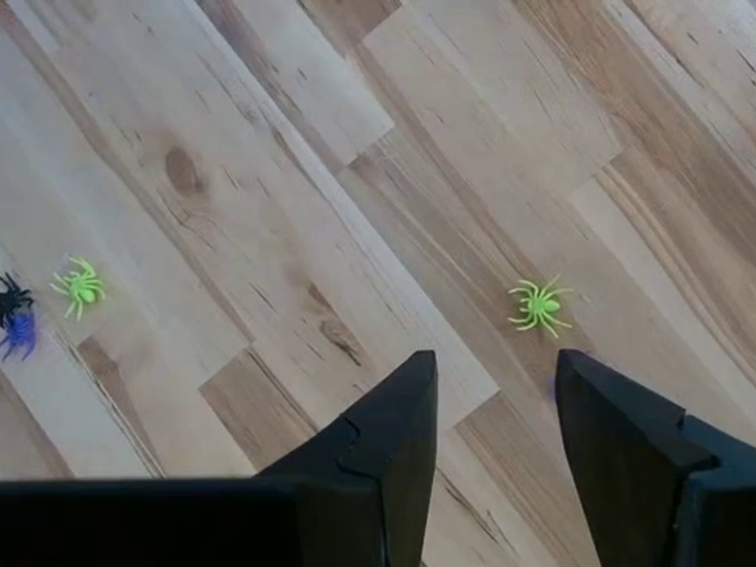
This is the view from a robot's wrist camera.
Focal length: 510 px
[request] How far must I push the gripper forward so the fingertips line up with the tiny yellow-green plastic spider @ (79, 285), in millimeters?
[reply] 175
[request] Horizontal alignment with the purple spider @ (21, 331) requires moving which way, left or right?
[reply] left
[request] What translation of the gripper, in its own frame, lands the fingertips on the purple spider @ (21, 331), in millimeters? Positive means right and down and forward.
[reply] -262, 73, 169
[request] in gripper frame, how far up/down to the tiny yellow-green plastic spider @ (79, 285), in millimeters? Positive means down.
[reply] 47
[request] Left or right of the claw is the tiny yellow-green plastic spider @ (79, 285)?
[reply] left
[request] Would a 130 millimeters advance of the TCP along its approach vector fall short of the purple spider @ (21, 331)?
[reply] Yes.
